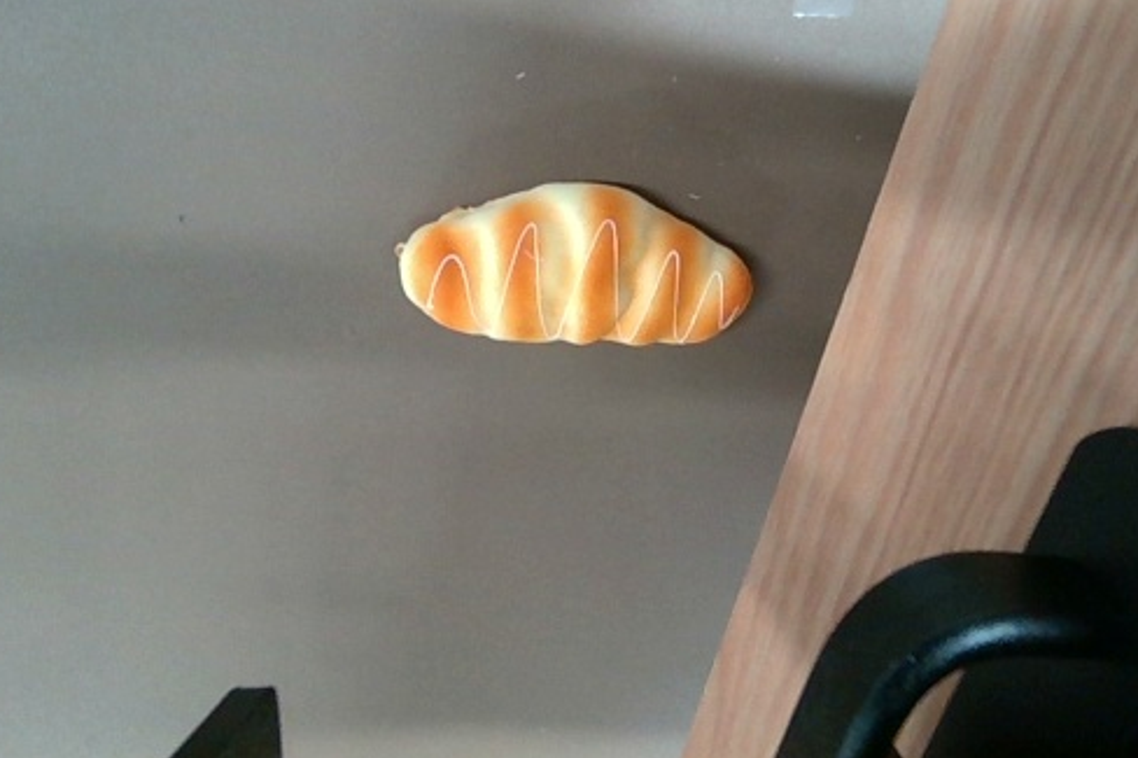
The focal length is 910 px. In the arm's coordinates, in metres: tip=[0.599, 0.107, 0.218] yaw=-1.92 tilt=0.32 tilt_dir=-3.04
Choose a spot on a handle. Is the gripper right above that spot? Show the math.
Handle: at (950, 658)
Going straight down, the gripper lands at: (498, 290)
Error right in the image ≈ 0.046 m
Error up in the image ≈ 0.039 m, after correcting for the viewing angle (in raw pixels, the point is below the landing spot)
Image right, in the arm's axes = (cos(yaw), sin(yaw)) = (cos(-1.92), sin(-1.92)) = (-0.342, -0.940)
Image up, in the arm's axes = (-sin(yaw), cos(yaw)) = (0.940, -0.342)
Move = error right × image right + error up × image up = 0.046 × (-0.342, -0.940) + 0.039 × (0.940, -0.342) = (0.021, -0.057) m
Target = tip + move = (0.599, 0.107) + (0.021, -0.057) = (0.620, 0.050) m
Distance to move = √(0.021² + (-0.057)²) = 0.061 m
Lined up (within 0.02 m)? 0.061 ≥ 0.02, so no
